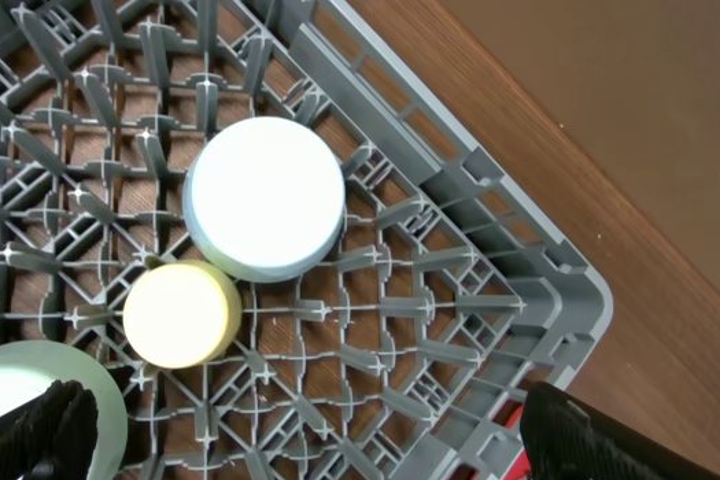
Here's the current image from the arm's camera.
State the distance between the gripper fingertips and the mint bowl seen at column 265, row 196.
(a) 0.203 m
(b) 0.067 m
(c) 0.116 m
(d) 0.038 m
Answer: (a)
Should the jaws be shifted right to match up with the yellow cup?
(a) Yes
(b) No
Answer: (b)
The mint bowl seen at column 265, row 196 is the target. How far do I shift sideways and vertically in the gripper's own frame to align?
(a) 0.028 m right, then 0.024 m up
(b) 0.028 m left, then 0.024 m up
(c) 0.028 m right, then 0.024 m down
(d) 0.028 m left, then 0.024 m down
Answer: (d)
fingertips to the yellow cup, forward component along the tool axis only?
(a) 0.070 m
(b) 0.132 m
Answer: (b)
